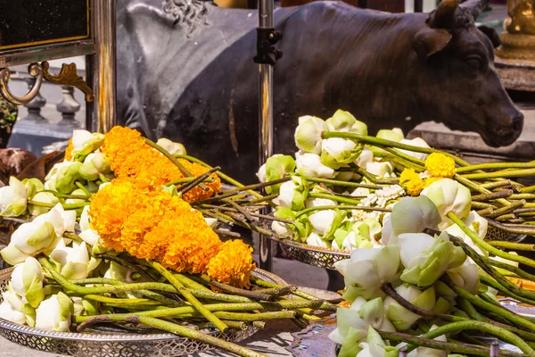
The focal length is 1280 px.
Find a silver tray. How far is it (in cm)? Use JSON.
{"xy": [341, 255], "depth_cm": 204.9}
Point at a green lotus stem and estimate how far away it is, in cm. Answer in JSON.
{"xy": [219, 309], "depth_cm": 178.0}
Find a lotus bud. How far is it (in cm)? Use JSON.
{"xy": [427, 257], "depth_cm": 152.1}
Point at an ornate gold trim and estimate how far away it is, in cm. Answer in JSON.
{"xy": [69, 78], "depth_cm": 265.3}
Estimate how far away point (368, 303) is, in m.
1.543
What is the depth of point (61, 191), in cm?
216.3
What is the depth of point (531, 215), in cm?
211.3
